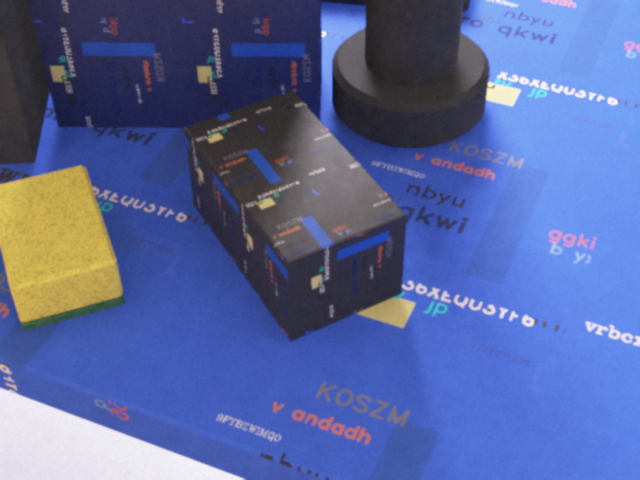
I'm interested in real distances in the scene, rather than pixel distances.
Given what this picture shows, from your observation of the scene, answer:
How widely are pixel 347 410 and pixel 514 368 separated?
0.296ft

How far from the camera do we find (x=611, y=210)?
629 mm

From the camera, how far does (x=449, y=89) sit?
0.66 meters

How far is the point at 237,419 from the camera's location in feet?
1.72

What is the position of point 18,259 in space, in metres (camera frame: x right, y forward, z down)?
(-0.158, 0.555, 0.010)

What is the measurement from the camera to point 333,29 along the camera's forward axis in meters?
0.77

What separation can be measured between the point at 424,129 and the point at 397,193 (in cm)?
4.7

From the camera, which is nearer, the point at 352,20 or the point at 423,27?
the point at 423,27

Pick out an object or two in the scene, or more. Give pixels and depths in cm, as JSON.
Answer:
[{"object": "sponge", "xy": [57, 249], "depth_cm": 56.0}]

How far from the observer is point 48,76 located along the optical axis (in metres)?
0.66

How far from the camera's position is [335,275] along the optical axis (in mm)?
541

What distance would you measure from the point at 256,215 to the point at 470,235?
0.465 feet

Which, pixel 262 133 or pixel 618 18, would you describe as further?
pixel 618 18

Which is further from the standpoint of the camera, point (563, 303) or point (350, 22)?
point (350, 22)

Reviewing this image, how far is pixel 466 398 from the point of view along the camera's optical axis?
0.53 metres

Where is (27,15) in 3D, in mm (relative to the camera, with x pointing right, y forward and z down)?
(-184, 664, -141)

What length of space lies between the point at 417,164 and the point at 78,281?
0.23 meters

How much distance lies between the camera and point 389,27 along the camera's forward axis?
63.6 centimetres
